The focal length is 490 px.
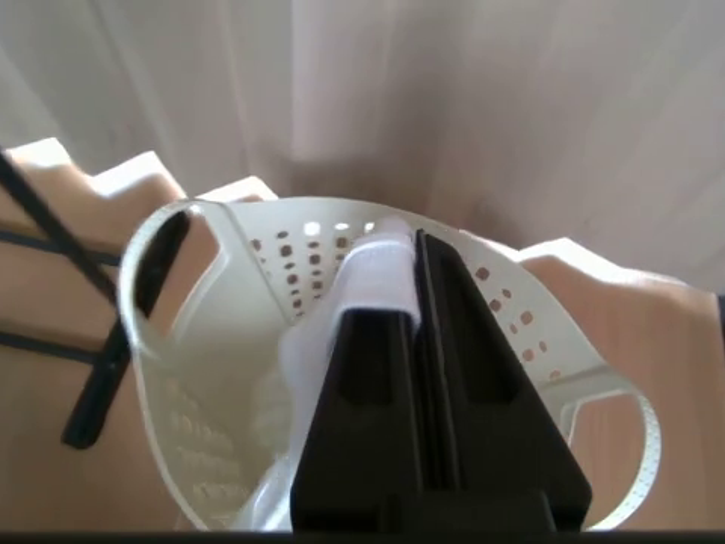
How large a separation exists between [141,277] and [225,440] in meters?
0.349

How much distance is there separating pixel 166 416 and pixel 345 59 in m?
0.437

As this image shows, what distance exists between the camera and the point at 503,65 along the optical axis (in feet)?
1.756

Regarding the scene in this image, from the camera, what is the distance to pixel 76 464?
0.690 meters

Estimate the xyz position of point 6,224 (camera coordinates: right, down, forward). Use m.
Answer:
(-0.612, -0.082, 0.853)

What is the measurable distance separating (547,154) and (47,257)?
2.643 feet

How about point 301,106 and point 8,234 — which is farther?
point 8,234

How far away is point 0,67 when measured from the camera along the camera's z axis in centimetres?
75.9

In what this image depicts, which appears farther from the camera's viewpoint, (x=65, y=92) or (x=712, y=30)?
(x=65, y=92)

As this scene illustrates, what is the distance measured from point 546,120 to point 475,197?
0.183 meters

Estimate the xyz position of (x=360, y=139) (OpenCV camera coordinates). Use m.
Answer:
(-0.002, -0.191, 0.712)

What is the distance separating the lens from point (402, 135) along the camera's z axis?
67.7 cm

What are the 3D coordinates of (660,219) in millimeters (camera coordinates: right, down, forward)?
(438, -77, 708)

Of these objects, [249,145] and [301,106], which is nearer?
[301,106]

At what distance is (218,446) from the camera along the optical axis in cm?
54.5

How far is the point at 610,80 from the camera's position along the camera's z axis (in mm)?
523

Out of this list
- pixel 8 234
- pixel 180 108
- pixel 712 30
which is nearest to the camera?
pixel 712 30

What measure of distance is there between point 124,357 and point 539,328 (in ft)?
1.961

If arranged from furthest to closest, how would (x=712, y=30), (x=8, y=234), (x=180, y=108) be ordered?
(x=8, y=234) → (x=180, y=108) → (x=712, y=30)

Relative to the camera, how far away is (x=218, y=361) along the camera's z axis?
22.83 inches

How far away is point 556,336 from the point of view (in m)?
0.516

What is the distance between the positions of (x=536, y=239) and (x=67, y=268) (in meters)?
0.786

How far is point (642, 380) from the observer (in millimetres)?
815
